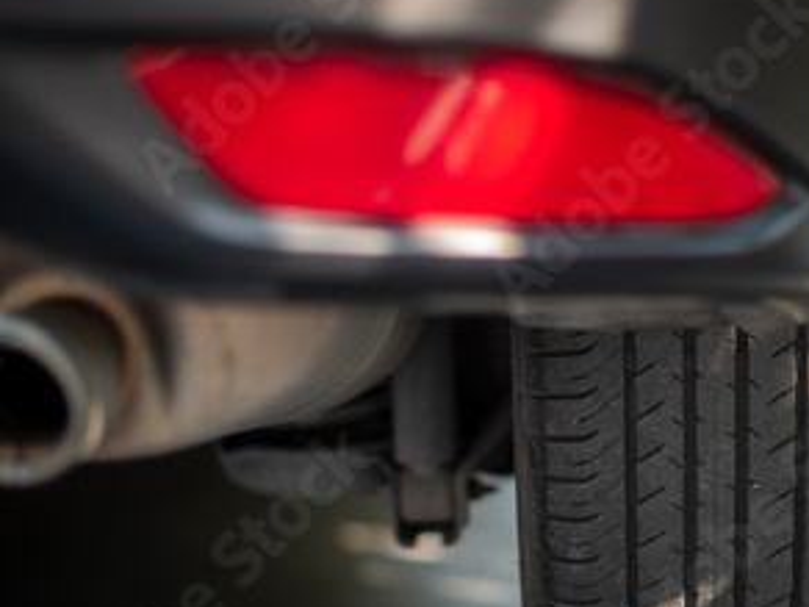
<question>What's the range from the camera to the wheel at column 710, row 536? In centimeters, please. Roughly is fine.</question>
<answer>133cm</answer>
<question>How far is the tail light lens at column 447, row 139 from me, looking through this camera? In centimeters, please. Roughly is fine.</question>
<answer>89cm</answer>
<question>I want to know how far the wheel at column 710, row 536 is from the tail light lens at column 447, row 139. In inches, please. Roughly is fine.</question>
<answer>19in</answer>
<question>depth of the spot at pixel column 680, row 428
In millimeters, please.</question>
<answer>1300mm</answer>
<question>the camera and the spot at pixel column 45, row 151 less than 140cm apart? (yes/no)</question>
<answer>Yes</answer>
